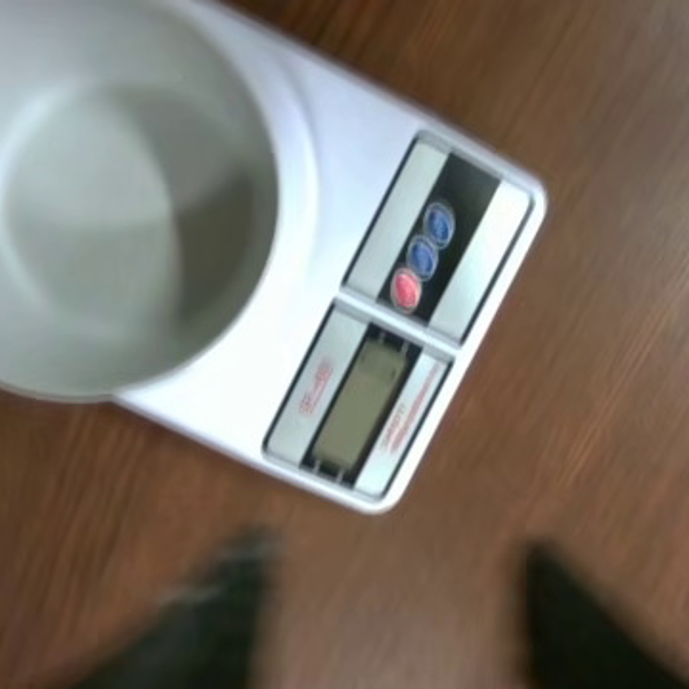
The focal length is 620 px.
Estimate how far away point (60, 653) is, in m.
0.275
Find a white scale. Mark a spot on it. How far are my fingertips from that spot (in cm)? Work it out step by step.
Where the fingertips would meet: at (399, 565), depth ≈ 9.5 cm
White scale: at (316, 393), depth ≈ 24.9 cm
Forward = object depth - fingertip depth = 24.9 - 9.5 = 15.4 cm
Right of the fingertips ≈ -3.5 cm
Down from the fingertips ≈ -1.5 cm
Distance = √(forward² + right² + down²) = √(15.4² + (-3.5)² + (-1.5)²) = 15.9 cm
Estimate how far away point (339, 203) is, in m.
0.240
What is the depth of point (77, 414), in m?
0.266
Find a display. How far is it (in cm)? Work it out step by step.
Location: (379, 364)
Edges: (331, 463), (389, 347)
Size in the image = √((389 - 331)² + (463 - 347)²) = 130 px
Actual size ≈ 5.3 cm
Distance = focal length · actual size / size in the image = 620 · 5.3 / 130 = 25.3 cm
